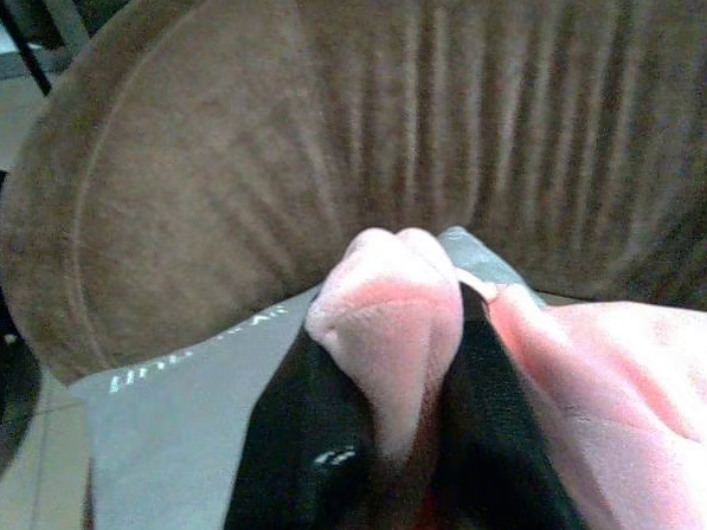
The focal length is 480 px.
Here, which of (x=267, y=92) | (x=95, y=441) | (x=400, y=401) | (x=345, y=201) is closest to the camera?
(x=400, y=401)

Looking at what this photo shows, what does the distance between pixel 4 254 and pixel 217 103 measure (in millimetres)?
211

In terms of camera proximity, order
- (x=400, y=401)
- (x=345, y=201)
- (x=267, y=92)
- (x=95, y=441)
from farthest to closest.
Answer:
(x=345, y=201)
(x=267, y=92)
(x=95, y=441)
(x=400, y=401)

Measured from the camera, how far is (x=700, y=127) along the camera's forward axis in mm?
438

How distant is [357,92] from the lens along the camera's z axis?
463 mm

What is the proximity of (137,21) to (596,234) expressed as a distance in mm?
487

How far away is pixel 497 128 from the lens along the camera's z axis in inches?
18.85

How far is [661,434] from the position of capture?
0.09m

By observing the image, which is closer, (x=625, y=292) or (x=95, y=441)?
(x=95, y=441)

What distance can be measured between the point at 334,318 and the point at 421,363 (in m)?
0.01

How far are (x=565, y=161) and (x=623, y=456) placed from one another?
0.45m

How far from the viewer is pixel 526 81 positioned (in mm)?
458

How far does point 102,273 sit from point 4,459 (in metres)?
0.69

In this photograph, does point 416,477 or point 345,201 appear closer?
point 416,477

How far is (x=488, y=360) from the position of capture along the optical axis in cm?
6.4

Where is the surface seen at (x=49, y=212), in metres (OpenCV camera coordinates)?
(-0.237, -0.041, 0.376)

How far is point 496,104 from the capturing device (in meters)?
0.47

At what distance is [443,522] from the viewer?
0.210 feet

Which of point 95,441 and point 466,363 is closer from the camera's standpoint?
point 466,363

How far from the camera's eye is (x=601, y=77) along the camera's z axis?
1.465 ft

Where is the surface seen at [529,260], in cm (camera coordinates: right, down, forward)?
(20.0, -0.5, 55.5)

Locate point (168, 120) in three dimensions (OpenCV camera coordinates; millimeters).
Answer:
(-153, -120, 400)

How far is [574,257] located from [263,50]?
389mm
